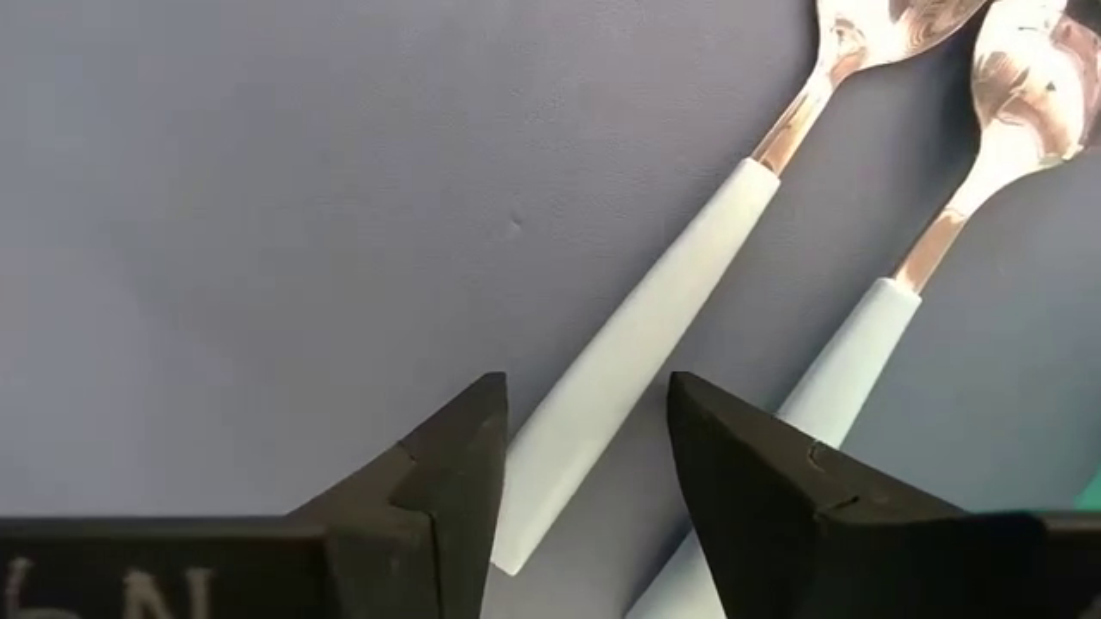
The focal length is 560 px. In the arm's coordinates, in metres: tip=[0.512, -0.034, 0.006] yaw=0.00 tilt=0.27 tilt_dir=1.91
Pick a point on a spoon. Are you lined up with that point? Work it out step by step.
Spoon: at (873, 31)
Going straight down, the gripper lands at: (600, 400)
Error right in the picture ≈ 0.047 m
Error up in the picture ≈ 0.067 m
Picture right, in the arm's axes = (cos(yaw), sin(yaw)) = (cos(0.00), sin(0.00)) = (1.000, 0.000)
Picture up, in the arm's axes = (-sin(yaw), cos(yaw)) = (0.000, 1.000)
Move = error right × picture right + error up × picture up = 0.047 × (1.000, 0.000) + 0.067 × (0.000, 1.000) = (0.047, 0.067) m
Goal = tip + move = (0.512, -0.034) + (0.047, 0.067) = (0.559, 0.033) m
Length of the move = √(0.047² + 0.067²) = 0.082 m
Lined up (within 0.02 m)? 0.082 ≥ 0.02, so no
